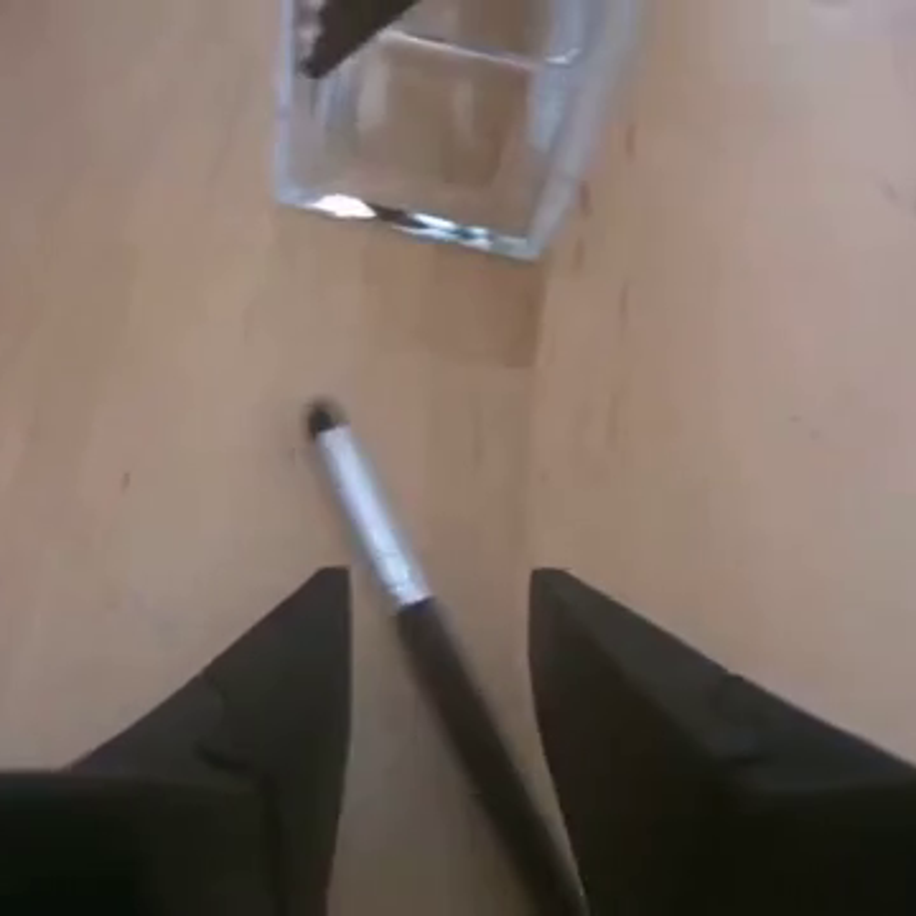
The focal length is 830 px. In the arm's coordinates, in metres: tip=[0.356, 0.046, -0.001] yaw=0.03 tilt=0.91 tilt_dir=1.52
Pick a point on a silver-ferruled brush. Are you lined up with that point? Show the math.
Silver-ferruled brush: pixel (377, 538)
Spot straight below the gripper: (432, 638)
Error right in the picture: about -0.008 m
Error up in the picture: about 0.015 m
Picture right, in the arm's axes = (cos(yaw), sin(yaw)) = (cos(0.03), sin(0.03)) = (1.000, 0.030)
Picture up, in the arm's axes = (-sin(yaw), cos(yaw)) = (-0.030, 1.000)
Move = error right * picture right + error up * picture up = -0.008 * (1.000, 0.030) + 0.015 * (-0.030, 1.000) = (-0.008, 0.015) m
New position = tip + move = (0.356, 0.046) + (-0.008, 0.015) = (0.348, 0.061) m
Length of the move = sqrt((-0.008)^2 + 0.015^2) = 0.017 m
Lined up (within 0.02 m)? 0.017 < 0.02, so yes
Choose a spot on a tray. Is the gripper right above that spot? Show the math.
Tray: pixel (441, 128)
Spot straight below the gripper: (432, 638)
Error right in the picture: about 0.005 m
Error up in the picture: about 0.113 m
Picture right, in the arm's axes = (cos(yaw), sin(yaw)) = (cos(0.03), sin(0.03)) = (1.000, 0.030)
Picture up, in the arm's axes = (-sin(yaw), cos(yaw)) = (-0.030, 1.000)
Move = error right * picture right + error up * picture up = 0.005 * (1.000, 0.030) + 0.113 * (-0.030, 1.000) = (0.002, 0.113) m
New position = tip + move = (0.356, 0.046) + (0.002, 0.113) = (0.358, 0.159) m
Length of the move = sqrt(0.002^2 + 0.113^2) = 0.113 m
Lined up (within 0.02 m)? 0.113 >= 0.02, so no
